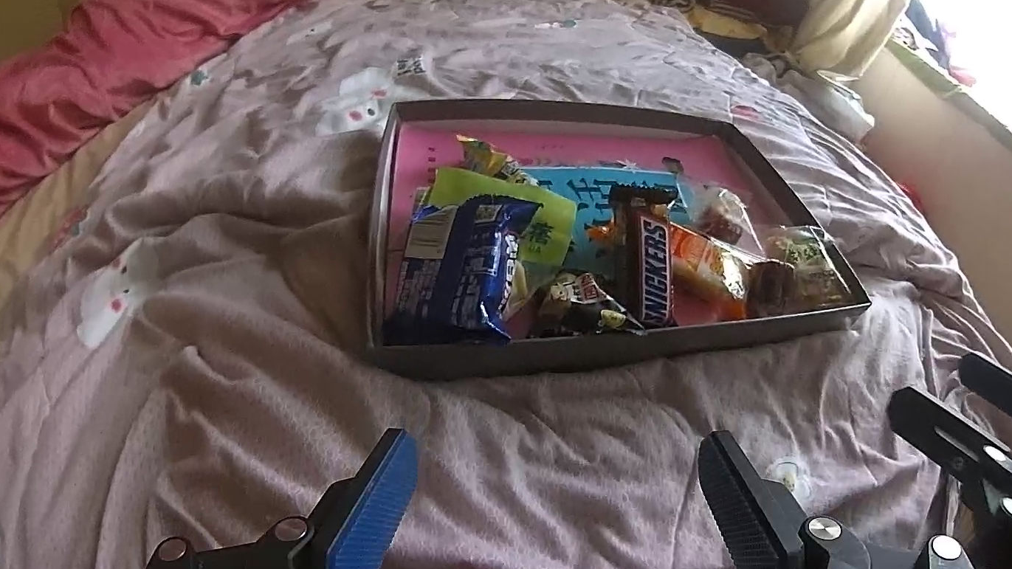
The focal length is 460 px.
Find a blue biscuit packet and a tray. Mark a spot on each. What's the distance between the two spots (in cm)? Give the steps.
Blue biscuit packet: at (459, 265), depth ≈ 18.3 cm
Tray: at (553, 135), depth ≈ 35.4 cm
Gap in the image plane ≈ 13.2 cm
Depth gap = 35.4 - 18.3 = 17.1 cm
Distance = sqrt(gap in the image plane^2 + depth gap^2) = sqrt(13.2^2 + 17.1^2) = 21.6 cm
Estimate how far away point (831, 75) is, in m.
1.240
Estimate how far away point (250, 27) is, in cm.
50.6
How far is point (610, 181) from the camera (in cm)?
32.6
